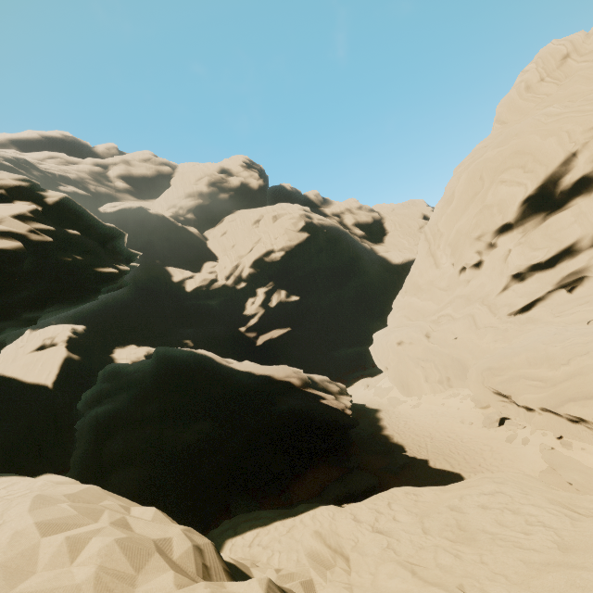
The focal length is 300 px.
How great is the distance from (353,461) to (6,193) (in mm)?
22288

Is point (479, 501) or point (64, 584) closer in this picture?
point (64, 584)

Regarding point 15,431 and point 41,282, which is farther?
point 15,431

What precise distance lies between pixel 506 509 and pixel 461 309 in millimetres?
25234

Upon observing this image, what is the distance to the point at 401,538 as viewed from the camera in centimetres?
584

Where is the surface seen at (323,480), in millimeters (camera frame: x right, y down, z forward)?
(1546, 10400, 16766)

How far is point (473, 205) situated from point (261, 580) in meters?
30.8

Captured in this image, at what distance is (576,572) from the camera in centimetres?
346

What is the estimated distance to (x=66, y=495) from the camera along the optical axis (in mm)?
4441

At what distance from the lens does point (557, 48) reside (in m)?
31.9

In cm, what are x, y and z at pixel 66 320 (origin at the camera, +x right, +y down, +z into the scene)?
(-3310, 340, 4262)

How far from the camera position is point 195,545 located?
12.5 feet

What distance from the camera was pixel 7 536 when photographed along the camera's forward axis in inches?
126

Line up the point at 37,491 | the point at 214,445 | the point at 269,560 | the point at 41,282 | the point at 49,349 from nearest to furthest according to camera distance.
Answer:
1. the point at 37,491
2. the point at 269,560
3. the point at 41,282
4. the point at 214,445
5. the point at 49,349

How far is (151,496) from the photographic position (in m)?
14.6

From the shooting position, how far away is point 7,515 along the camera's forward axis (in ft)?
11.8

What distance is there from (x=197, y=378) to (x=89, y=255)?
442 inches

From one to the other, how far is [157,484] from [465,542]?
15.1 metres

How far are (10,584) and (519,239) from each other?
3026 centimetres

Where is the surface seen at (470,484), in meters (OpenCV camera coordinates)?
(4.12, 4.45, 7.03)

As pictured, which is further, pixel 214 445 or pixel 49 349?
pixel 49 349

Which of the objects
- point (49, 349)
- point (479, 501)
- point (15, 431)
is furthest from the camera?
point (49, 349)

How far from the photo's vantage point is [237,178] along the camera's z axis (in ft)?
261
